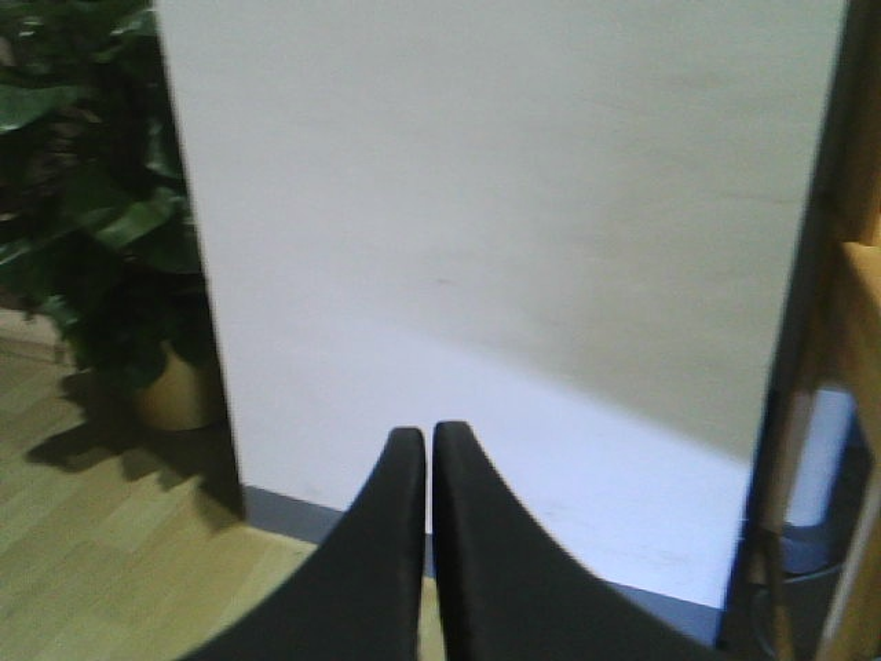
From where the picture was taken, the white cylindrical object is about 1115 mm away.
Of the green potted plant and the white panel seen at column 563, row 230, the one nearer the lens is the white panel.
